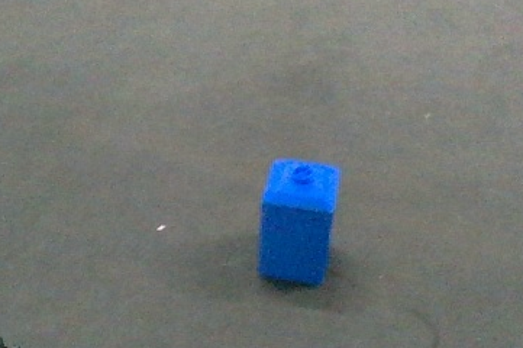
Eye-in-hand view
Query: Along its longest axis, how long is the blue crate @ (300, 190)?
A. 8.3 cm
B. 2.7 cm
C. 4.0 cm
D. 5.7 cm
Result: A.
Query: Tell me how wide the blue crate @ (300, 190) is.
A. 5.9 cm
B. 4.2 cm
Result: B.
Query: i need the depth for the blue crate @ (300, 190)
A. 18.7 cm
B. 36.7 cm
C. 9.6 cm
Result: B.
